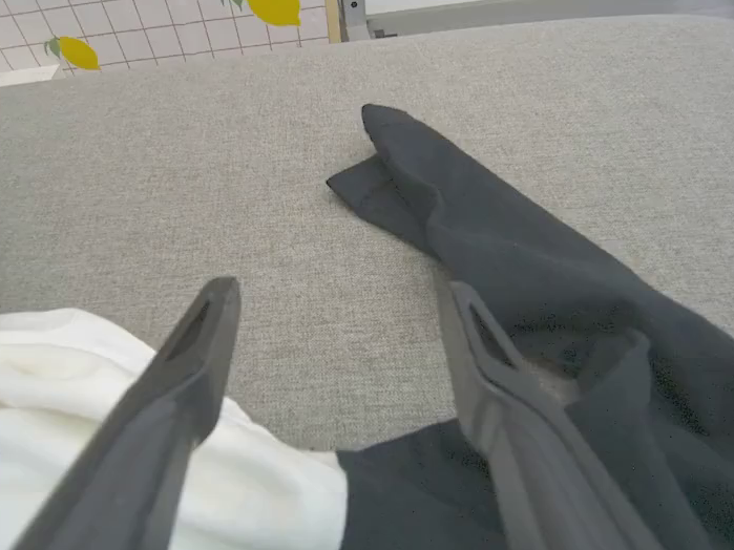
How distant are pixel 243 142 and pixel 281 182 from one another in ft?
0.146

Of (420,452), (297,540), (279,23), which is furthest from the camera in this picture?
(279,23)

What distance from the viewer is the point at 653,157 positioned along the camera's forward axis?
24.6 centimetres

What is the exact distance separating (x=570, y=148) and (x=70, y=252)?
235 millimetres

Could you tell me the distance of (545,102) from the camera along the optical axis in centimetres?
27.9

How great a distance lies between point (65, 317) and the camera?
7.41 inches

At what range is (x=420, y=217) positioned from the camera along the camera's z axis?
0.215 m

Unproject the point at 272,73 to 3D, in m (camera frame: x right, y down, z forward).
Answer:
(-0.060, -0.129, 0.322)

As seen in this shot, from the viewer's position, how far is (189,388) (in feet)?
0.275

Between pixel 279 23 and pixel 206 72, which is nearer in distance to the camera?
pixel 206 72

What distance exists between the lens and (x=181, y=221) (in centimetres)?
22.7

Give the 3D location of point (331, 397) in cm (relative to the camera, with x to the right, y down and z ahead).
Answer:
(-1.2, 4.0, 17.1)

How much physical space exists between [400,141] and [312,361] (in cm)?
11.1

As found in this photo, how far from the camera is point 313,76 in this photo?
0.315 meters

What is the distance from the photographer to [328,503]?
5.56 inches

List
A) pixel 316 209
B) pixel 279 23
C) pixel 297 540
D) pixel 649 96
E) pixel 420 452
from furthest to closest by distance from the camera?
pixel 279 23
pixel 649 96
pixel 316 209
pixel 420 452
pixel 297 540

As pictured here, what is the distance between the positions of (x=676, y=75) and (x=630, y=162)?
101 mm

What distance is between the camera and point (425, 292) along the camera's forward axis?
19.7 centimetres

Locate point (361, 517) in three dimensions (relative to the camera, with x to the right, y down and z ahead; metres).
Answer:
(-0.002, 0.065, 0.143)

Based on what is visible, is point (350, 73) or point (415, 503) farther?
point (350, 73)

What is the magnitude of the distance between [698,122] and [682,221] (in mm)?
83

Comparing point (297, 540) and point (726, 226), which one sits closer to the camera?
point (297, 540)

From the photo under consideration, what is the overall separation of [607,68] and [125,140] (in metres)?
0.280
